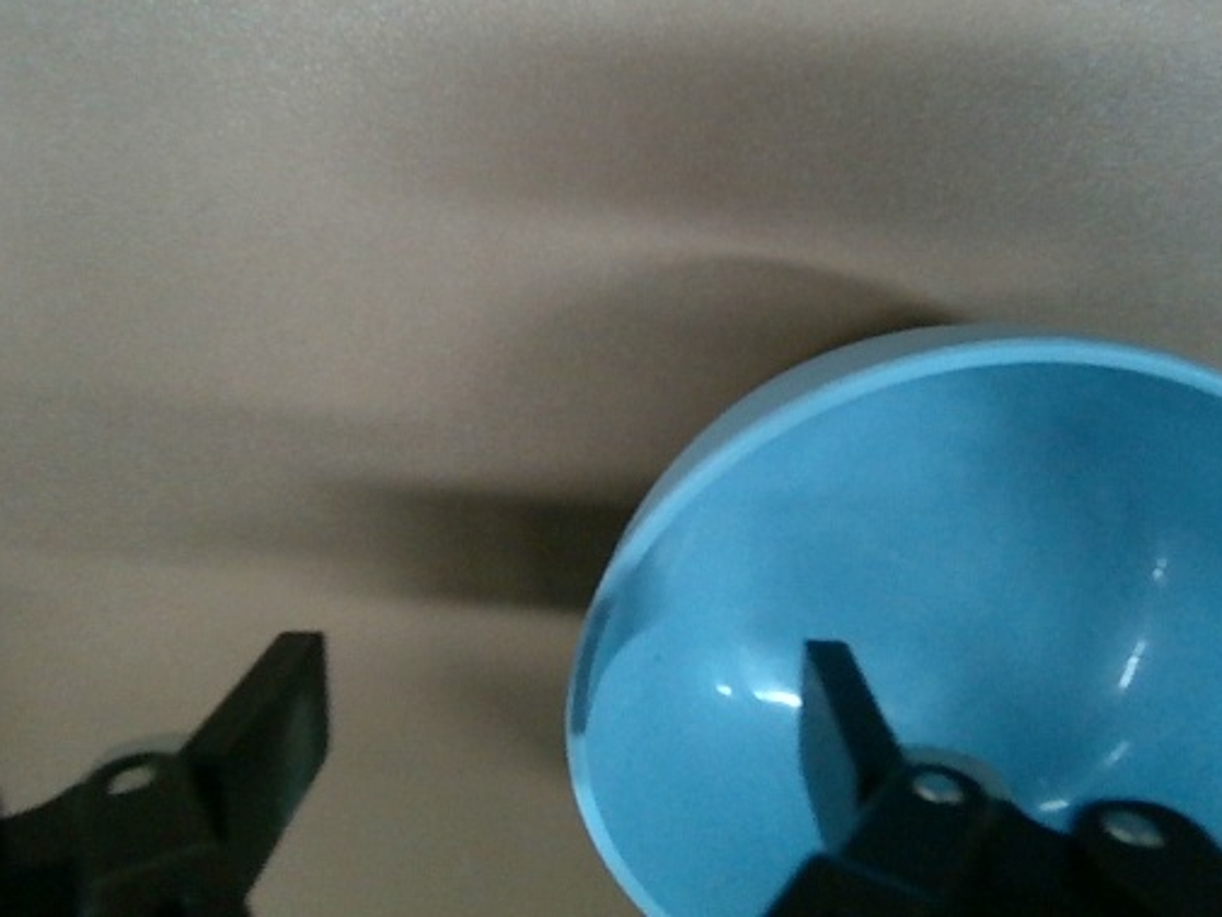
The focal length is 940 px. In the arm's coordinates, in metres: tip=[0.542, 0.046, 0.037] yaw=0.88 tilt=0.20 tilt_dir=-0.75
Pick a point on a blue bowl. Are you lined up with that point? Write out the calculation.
Blue bowl: pixel (1094, 567)
Going straight down, the gripper lands at: (563, 701)
Offset right in the picture ≈ 0.105 m
Offset up in the picture ≈ 0.009 m
Picture right, in the arm's axes = (cos(yaw), sin(yaw)) = (cos(0.88), sin(0.88)) = (0.637, 0.771)
Picture up, in the arm's axes = (-sin(yaw), cos(yaw)) = (-0.771, 0.637)
Move = offset right * picture right + offset up * picture up = 0.105 * (0.637, 0.771) + 0.009 * (-0.771, 0.637) = (0.060, 0.087) m
New position = tip + move = (0.542, 0.046) + (0.060, 0.087) = (0.602, 0.133) m
Length of the move = sqrt(0.060^2 + 0.087^2) = 0.106 m
Lined up (within 0.02 m)? 0.106 >= 0.02, so no
